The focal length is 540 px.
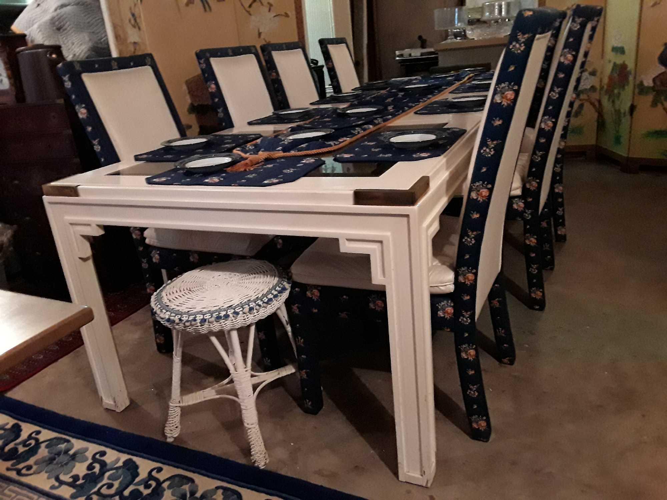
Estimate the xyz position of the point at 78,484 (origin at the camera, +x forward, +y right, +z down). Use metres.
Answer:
(1.32, -0.62, 0.57)

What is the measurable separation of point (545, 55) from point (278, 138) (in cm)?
80

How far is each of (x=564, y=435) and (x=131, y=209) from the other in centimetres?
117

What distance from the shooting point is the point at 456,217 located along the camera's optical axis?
60.7 inches

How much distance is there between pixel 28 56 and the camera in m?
2.10

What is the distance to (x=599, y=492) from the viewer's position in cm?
116

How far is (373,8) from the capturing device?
593 cm

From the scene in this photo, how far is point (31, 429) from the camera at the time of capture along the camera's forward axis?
1541 mm

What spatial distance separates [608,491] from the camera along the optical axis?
116 cm

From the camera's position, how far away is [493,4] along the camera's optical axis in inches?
159

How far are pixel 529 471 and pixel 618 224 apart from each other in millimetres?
1837

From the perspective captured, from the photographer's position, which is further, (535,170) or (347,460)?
(535,170)

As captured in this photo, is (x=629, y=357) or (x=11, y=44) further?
(x=11, y=44)

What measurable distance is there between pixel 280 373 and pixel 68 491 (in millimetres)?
572

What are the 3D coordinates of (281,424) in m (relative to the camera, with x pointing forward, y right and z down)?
(1.46, -0.14, 0.47)

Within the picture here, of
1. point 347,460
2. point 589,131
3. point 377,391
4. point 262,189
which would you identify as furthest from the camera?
point 589,131

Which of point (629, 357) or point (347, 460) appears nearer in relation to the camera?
point (347, 460)

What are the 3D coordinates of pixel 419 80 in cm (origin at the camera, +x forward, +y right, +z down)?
(302, 48, -94)

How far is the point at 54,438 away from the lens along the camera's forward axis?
1.49 m

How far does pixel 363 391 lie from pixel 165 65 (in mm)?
1799

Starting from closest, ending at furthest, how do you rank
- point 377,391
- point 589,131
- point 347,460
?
point 347,460 < point 377,391 < point 589,131

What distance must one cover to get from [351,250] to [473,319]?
0.34 metres

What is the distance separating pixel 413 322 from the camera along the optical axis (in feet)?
3.50
